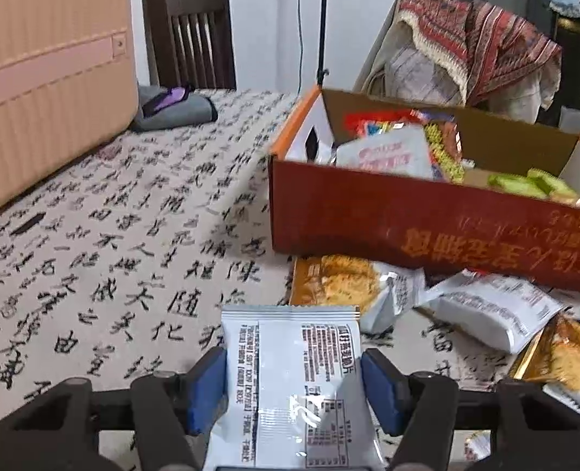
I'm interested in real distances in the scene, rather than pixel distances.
direct distance the spot at pixel (416, 441)–the spot at pixel (486, 218) = 20.1 centimeters
direct distance the spot at pixel (515, 335)–the spot at pixel (564, 392) = 4.4 centimeters
direct distance the spot at pixel (372, 155)–the spot at pixel (393, 154) = 1.6 centimeters
